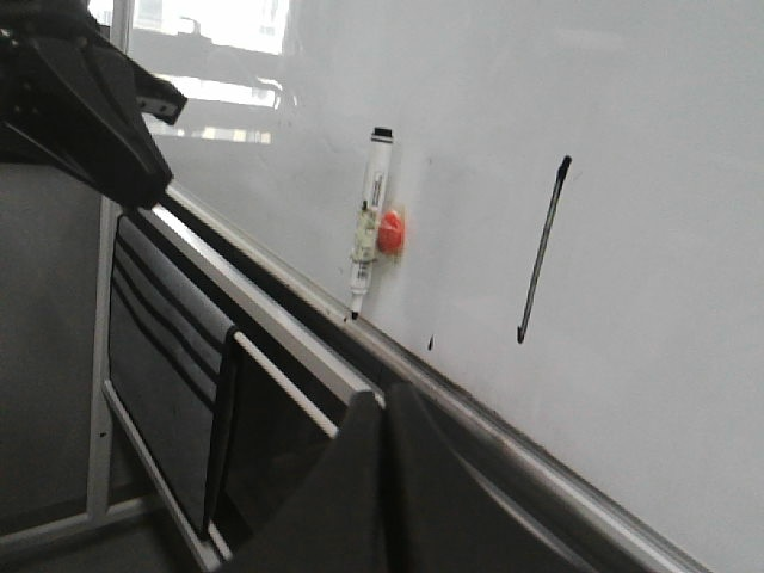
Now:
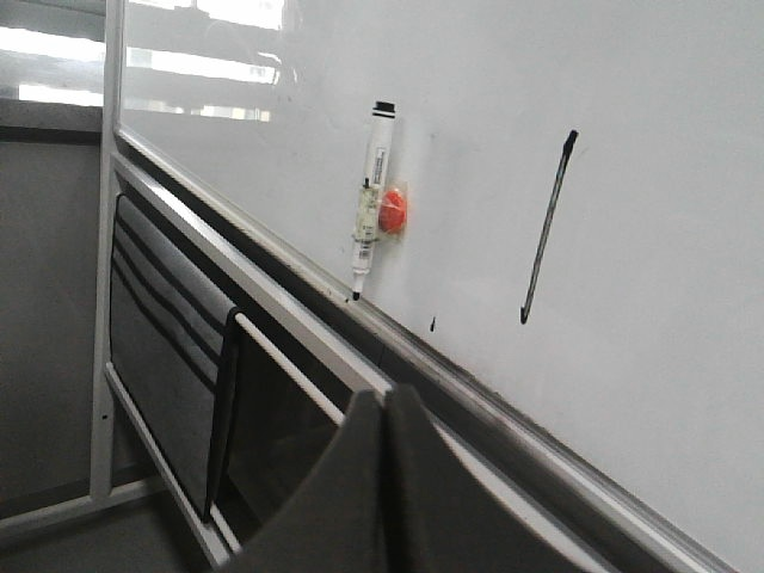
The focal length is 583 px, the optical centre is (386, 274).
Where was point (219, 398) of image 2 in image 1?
[217, 415]
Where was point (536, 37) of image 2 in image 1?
[529, 67]
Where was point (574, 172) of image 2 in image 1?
[569, 196]
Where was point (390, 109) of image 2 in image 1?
[388, 134]
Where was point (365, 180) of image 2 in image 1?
[364, 203]
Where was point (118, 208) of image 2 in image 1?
[119, 228]
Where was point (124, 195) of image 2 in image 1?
[125, 215]
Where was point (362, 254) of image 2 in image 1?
[360, 275]
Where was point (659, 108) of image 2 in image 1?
[647, 136]
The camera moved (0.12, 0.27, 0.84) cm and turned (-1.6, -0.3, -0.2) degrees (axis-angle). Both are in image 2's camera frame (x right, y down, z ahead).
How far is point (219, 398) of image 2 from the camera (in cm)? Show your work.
Same point in image 1: (217, 415)
Lens distortion: small
With the camera's turn undone = (217, 415) rotated by (1.6, 0.3, 0.2) degrees = (221, 397)
Disparity in x = 221 - 219 = 2 px, too small to triangulate
Depth by eye ≈ 64.7 cm
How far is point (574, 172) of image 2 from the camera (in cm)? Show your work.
Same point in image 1: (569, 196)
Lens distortion: small
With the camera's turn undone = (569, 196) rotated by (1.6, 0.3, 0.2) degrees = (573, 180)
Disparity in y = 180 - 172 = 8 px, too small to triangulate
Depth by eye ≈ 29.3 cm
